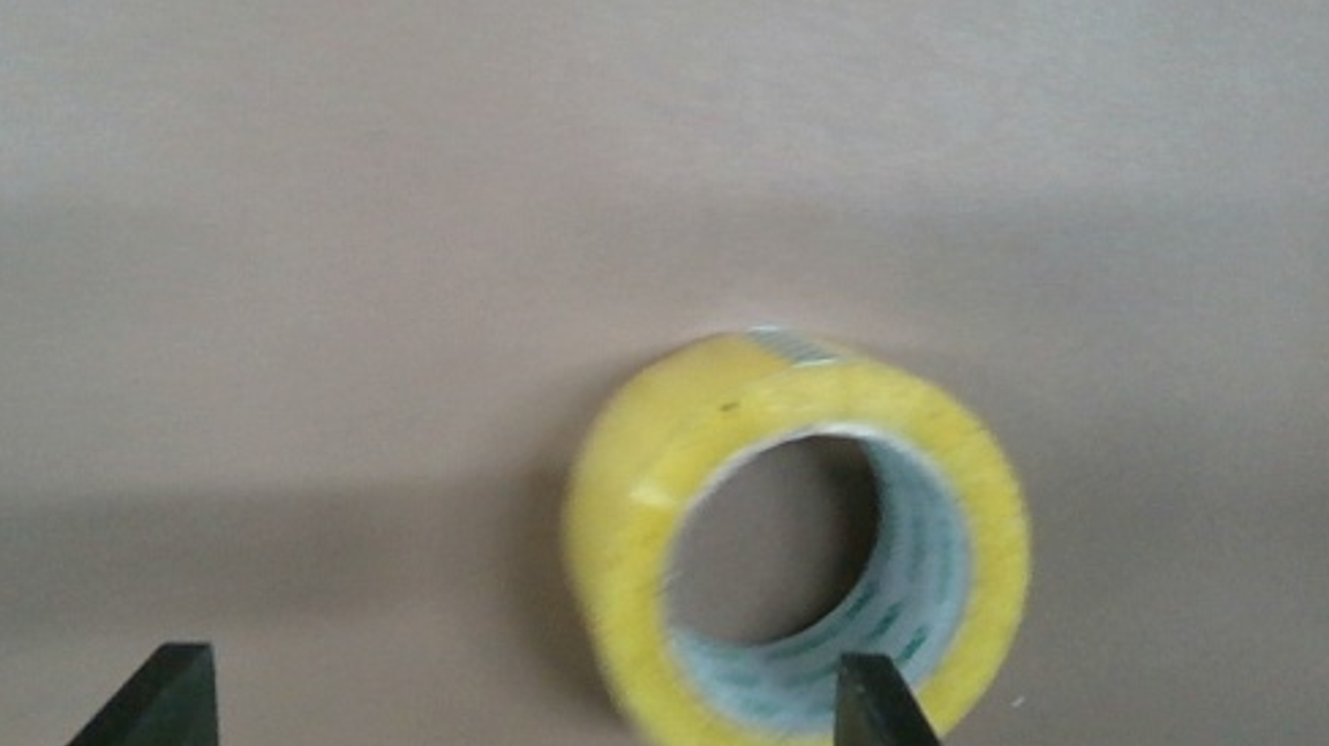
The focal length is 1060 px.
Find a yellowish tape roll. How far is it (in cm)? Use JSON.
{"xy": [739, 714], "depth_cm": 25.3}
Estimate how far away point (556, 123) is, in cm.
27.0
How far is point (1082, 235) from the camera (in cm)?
30.0
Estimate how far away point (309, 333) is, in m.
0.265
